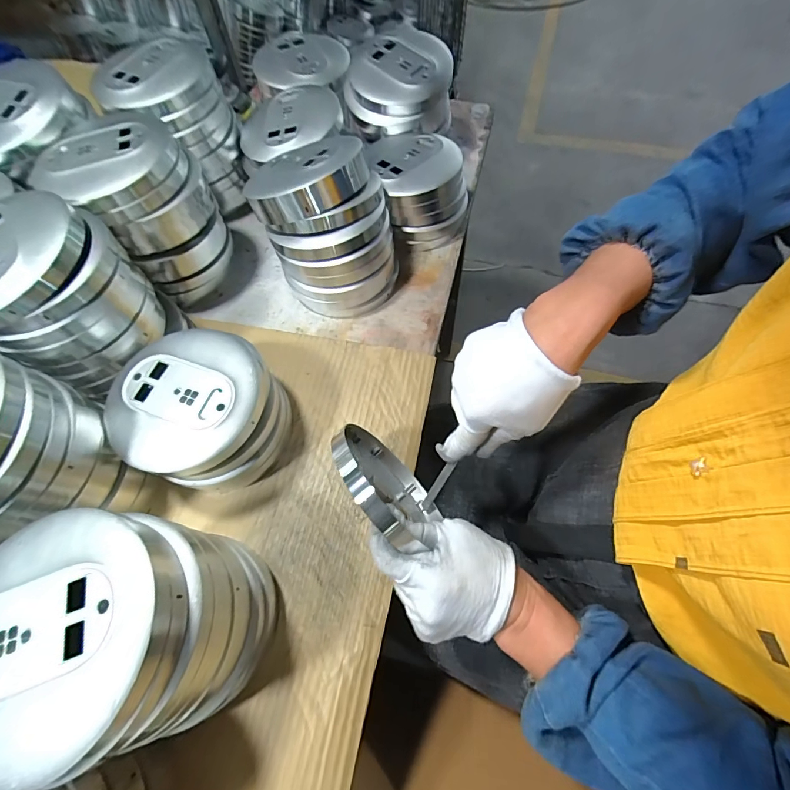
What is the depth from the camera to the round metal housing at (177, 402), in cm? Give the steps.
Opposite edges: (105, 402), (265, 402)
Real span across the line of sight ≈ 14.2 cm
Span in the image = 265 − 105 = 160 px
Focal length ≈ 400 px
Depth = focal length × real span / span in the image = 400 × 14.2 / 160 = 35.5 cm
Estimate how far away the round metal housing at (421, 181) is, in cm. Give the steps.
Opposite edges: (366, 158), (463, 158)
Real span across the line of sight ≈ 13.0 cm
Span in the image = 463 − 366 = 97 px
Depth = focal length × real span / span in the image = 400 × 13.0 / 97 = 53.6 cm
